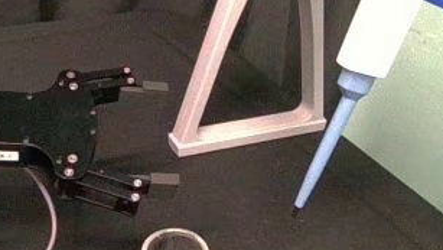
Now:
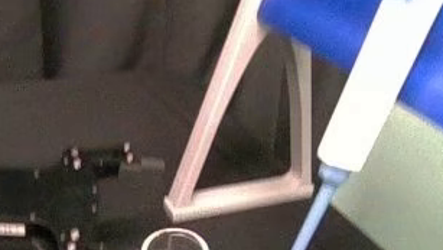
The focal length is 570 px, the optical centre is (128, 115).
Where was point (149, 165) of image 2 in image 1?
[151, 88]
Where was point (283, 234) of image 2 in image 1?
[295, 165]
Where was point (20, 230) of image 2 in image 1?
[14, 156]
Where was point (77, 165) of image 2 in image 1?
[73, 87]
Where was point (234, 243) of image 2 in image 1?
[243, 176]
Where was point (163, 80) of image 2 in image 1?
[165, 20]
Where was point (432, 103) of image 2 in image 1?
out of view
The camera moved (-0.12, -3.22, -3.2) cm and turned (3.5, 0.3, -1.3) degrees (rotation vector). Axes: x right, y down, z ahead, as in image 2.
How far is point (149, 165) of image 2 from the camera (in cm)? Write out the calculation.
In image 1: (151, 88)
Lens distortion: small
Corrected for the turn = (151, 88) rotated by (-3.5, -0.3, 1.3) degrees = (148, 123)
Shift in y = 123 - 165 = -42 px
Pixels from centre = 123 - 115 = 8 px
Depth = (focal length * move down - pixels from centre * move ahead) / shift = (570 * (-3.22) - 8 * (-3.2)) / (-42) = (-1835.4 - (-25.6)) / (-42) = -1809.8 / (-42) = 43.1 cm
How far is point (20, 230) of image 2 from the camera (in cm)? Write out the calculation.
In image 1: (14, 156)
Lens distortion: small
Corrected for the turn = (14, 156) rotated by (-3.5, -0.3, 1.3) degrees = (9, 189)
Shift in y = 189 - 230 = -41 px
Pixels from centre = 189 - 115 = 74 px
Depth = (focal length * move down - pixels from centre * move ahead) / shift = (570 * (-3.22) - 74 * (-3.2)) / (-41) = (-1835.4 - (-236.8)) / (-41) = -1598.6 / (-41) = 39.0 cm
